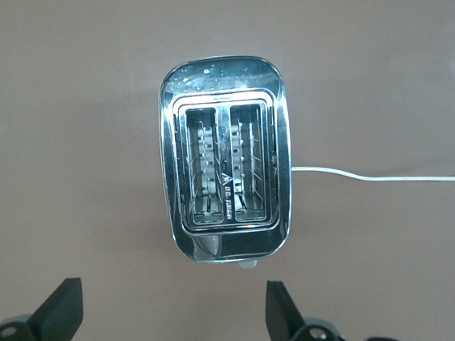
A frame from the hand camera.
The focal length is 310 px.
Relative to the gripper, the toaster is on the right.
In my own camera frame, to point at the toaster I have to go up.
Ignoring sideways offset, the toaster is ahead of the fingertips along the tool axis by 21.6 cm.
